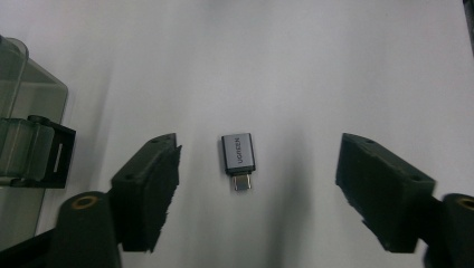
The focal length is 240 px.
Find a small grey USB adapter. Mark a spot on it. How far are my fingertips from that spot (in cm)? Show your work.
Where the fingertips would meet: at (257, 150), depth ≈ 11.4 cm
Small grey USB adapter: at (239, 160), depth ≈ 11.5 cm
Forward = object depth − fingertip depth = 11.5 − 11.4 = 0.1 cm
Right of the fingertips ≈ -0.8 cm
Down from the fingertips ≈ 0.5 cm
Total distance = √(forward² + right² + down²) = √(0.1² + (-0.8)² + 0.5²) = 0.9 cm
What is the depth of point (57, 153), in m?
0.10
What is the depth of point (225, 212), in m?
0.12
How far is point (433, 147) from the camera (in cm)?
13.2
